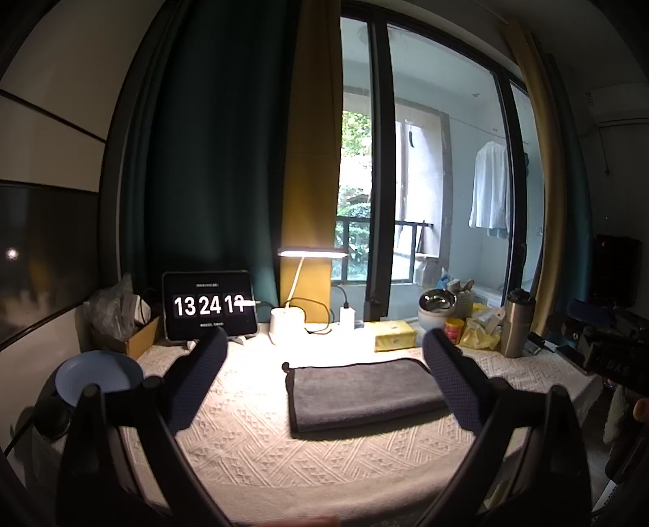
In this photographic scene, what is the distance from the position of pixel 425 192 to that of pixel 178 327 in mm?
2637

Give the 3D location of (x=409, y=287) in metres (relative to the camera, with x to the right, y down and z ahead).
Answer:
(0.901, 0.263, 2.461)

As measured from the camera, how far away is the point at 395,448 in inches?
10.77

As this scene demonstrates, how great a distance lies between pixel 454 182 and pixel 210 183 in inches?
96.44

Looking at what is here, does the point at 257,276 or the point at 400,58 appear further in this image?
the point at 400,58

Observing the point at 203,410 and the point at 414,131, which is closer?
the point at 203,410

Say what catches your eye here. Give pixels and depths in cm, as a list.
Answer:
- cream patterned tablecloth (252, 442): 27.7 cm
- dark grey towel (365, 391): 41.1 cm

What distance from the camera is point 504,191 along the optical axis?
1.52 meters

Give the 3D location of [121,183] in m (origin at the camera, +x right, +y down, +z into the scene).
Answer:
(-0.525, -0.206, 0.465)

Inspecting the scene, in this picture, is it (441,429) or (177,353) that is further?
(177,353)

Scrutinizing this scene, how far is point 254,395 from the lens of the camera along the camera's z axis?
1.291 feet

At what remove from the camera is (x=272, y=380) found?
17.56 inches

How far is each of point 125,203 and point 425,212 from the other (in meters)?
2.67

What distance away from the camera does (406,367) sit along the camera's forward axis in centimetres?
49.0

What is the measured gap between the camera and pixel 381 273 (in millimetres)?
856

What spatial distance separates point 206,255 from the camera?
2.051ft

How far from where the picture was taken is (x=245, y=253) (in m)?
0.65

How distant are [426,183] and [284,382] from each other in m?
2.58
